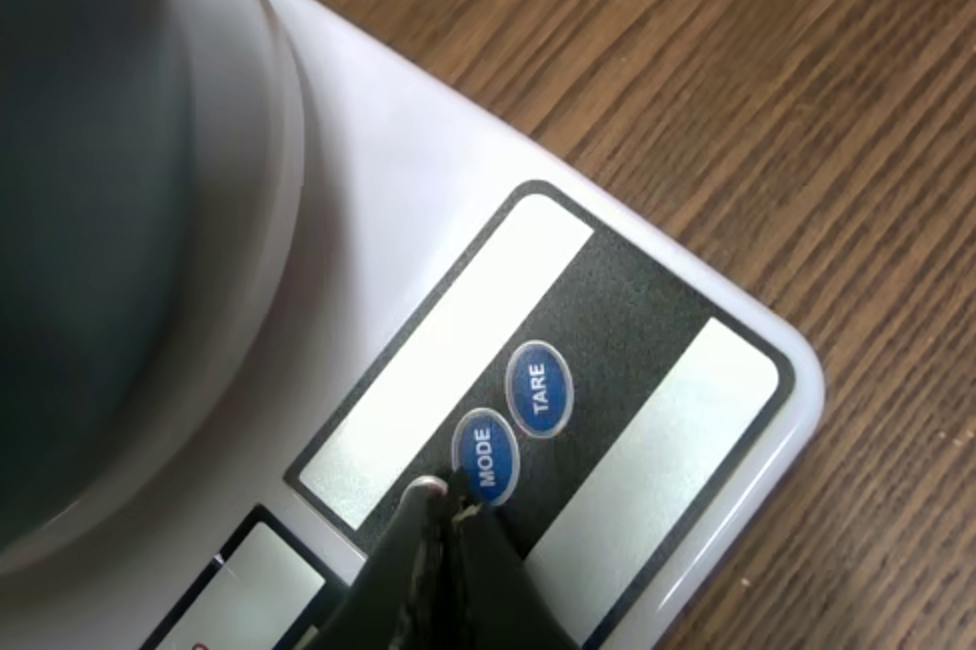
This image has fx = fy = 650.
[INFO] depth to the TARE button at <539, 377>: 10.8 cm
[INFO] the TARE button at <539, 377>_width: 1.1 cm
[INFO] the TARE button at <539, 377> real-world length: 1.5 cm
